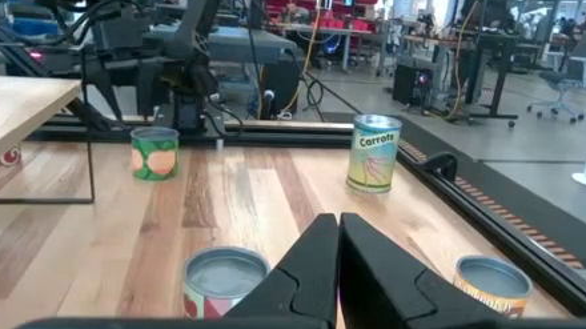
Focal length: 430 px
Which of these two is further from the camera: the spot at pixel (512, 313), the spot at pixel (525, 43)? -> spot at pixel (525, 43)
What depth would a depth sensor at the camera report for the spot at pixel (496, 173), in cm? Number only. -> 350
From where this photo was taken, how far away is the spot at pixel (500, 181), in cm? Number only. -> 334
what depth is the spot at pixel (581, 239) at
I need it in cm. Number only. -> 254
